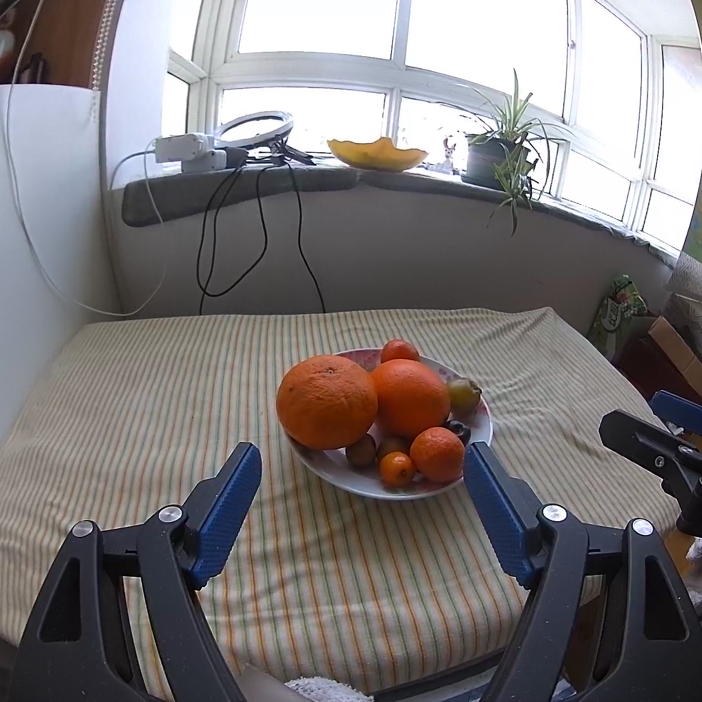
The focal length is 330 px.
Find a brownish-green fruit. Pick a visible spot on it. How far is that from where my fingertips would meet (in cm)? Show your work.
Where the fingertips would meet: pixel (362, 445), depth: about 13.1 cm
Brownish-green fruit: pixel (462, 393), depth: about 27.1 cm
Ahead = object depth - fingertip depth = 27.1 - 13.1 = 14.0 cm
Right of the fingertips: about 8.4 cm
Down from the fingertips: about -0.5 cm
Total distance = sqrt(ahead^2 + right^2 + down^2) = sqrt(14.0^2 + 8.4^2 + (-0.5)^2) = 16.3 cm
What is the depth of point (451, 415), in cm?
28.3
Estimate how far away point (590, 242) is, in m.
0.64
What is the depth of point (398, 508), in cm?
22.7
